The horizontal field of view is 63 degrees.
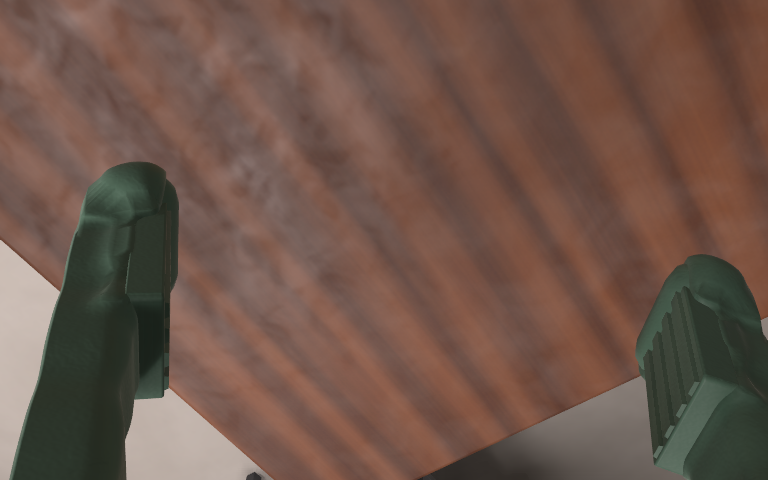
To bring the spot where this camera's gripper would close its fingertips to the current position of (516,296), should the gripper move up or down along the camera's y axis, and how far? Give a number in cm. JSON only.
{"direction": "down", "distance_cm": 3.7}

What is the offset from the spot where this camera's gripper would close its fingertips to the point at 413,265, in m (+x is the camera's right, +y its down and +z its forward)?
(0.014, 0.013, 0.330)

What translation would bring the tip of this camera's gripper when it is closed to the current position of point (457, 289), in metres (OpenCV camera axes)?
(0.048, 0.032, 0.340)

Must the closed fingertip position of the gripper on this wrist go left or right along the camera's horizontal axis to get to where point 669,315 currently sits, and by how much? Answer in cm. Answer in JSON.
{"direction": "right", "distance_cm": 5.0}

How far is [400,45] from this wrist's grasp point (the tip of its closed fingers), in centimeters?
28.2

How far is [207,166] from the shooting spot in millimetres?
429

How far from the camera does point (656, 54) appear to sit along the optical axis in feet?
1.276

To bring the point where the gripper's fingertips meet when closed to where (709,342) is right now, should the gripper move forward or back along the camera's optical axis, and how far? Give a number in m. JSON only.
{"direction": "back", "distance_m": 0.026}

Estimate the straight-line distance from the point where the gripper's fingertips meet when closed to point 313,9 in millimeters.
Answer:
287

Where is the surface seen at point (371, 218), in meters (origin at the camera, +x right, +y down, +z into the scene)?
(-0.009, -0.015, 0.447)

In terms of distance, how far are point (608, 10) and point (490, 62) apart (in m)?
0.075

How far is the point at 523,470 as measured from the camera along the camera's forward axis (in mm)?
1680

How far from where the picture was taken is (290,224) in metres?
0.450

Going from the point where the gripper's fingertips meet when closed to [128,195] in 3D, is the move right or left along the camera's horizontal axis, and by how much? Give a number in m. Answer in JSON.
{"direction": "left", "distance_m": 0.054}

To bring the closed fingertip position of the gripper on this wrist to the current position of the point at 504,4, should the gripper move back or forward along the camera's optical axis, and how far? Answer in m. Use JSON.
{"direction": "forward", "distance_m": 0.240}

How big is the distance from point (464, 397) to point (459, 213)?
0.571 feet

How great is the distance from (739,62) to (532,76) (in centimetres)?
12.8

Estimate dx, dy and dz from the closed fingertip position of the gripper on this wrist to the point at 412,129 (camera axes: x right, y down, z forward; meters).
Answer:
(0.011, -0.078, 0.279)

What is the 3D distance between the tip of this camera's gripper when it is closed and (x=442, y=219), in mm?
314

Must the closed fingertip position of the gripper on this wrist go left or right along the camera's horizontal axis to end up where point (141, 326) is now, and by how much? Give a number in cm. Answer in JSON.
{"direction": "left", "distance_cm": 4.5}
